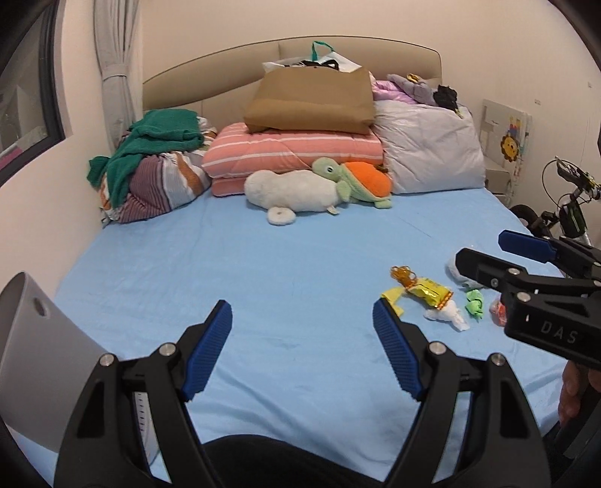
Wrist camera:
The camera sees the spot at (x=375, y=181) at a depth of 63.0 cm.
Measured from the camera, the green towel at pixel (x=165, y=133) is 71.3 cm away.
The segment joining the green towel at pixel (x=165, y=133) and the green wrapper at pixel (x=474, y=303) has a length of 109.1 cm.
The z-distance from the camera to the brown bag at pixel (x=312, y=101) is 63.9 cm.
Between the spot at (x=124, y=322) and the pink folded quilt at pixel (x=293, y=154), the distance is 66.2 cm.
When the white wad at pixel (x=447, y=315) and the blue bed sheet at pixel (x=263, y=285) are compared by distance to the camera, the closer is the white wad.
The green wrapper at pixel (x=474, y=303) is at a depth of 34.4 cm.
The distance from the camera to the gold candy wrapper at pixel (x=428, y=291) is 37.0 cm.
